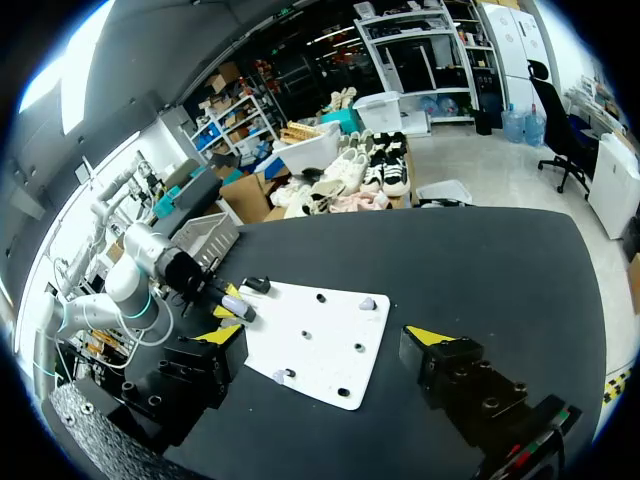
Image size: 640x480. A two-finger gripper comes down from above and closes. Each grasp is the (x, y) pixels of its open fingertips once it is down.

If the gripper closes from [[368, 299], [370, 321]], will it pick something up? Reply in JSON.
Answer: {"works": true}

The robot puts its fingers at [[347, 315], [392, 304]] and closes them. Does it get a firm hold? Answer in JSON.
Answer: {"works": true}

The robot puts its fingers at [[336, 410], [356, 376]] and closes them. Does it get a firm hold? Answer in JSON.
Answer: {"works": true}

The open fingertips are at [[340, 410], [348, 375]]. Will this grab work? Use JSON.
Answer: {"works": true}

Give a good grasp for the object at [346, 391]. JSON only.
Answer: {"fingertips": [[343, 405], [346, 380]]}

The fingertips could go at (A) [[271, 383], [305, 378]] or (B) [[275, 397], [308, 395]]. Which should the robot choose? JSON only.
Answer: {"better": "A", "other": "misses"}

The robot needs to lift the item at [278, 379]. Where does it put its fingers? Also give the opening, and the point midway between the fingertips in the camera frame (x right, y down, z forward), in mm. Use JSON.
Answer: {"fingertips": [[272, 380], [303, 377]], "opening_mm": 48, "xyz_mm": [-49, 170, 239]}

